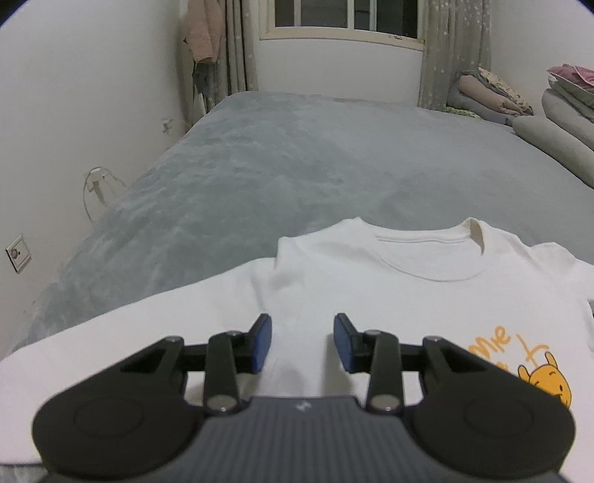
What's the camera depth reading for the grey bed near (260, 156) in cm? Return JSON.
=> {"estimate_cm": 45.7}
What's the depth of the white T-shirt near (334, 282) in this frame in cm? Return JSON.
=> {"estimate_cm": 20.7}
what is distance of the spot at (134, 266) to the camera
Give it in cm. Return JSON.
=> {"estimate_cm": 22.4}
Tell me how much more distant the spot at (513, 159) is than the spot at (509, 365). Give it in cm. Return JSON.
=> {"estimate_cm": 45.1}
If you measured straight from the grey bed near (260, 156) to the spot at (134, 266) with a ruler, what would you get in cm? Return JSON.
=> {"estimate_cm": 30.7}
Out of the spot at (439, 54) and the spot at (519, 163), which is closer in? Return JSON.
=> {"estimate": "spot at (519, 163)"}
What's the distance from my viewpoint to the spot at (249, 86) in cm? Return JSON.
=> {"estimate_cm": 184.0}
